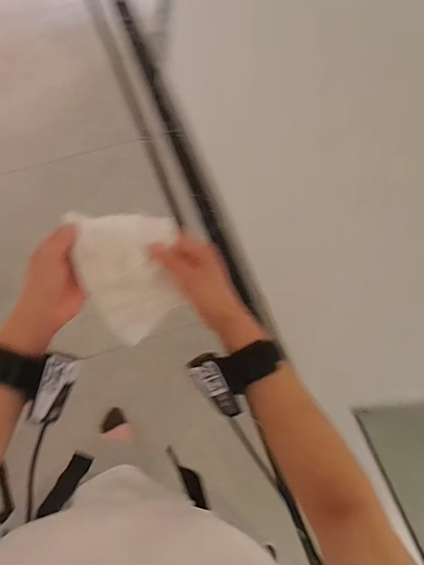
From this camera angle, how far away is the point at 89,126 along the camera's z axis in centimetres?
170.5

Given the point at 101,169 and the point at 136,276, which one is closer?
the point at 136,276

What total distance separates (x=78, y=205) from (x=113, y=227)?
4.065ft

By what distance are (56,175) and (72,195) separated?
0.109 metres

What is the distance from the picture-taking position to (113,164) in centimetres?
165.2

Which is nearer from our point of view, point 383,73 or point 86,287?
point 86,287

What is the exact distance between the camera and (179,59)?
4.848ft

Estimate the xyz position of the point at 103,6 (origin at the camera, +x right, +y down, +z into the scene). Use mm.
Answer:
(-517, -1280, 1895)

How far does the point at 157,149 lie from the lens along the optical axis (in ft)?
5.532

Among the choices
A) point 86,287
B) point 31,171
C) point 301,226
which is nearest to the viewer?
point 86,287

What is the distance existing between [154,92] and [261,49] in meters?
0.742

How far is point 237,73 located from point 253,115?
0.131 metres

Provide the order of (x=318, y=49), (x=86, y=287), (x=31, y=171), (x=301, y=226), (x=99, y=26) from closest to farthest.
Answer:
1. (x=86, y=287)
2. (x=318, y=49)
3. (x=301, y=226)
4. (x=31, y=171)
5. (x=99, y=26)

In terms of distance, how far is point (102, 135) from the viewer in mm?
1691

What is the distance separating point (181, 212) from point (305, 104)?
57.9 cm

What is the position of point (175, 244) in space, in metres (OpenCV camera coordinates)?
(-0.042, -0.041, 0.440)

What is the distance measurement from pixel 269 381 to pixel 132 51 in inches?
73.76

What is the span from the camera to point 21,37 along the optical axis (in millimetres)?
1845

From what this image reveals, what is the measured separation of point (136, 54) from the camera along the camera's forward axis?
1894mm

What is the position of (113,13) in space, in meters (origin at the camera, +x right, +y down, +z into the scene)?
(-0.470, -1.254, 1.910)

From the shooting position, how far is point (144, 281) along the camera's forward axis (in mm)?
453

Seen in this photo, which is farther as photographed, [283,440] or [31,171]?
[31,171]

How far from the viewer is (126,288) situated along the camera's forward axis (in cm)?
44.6
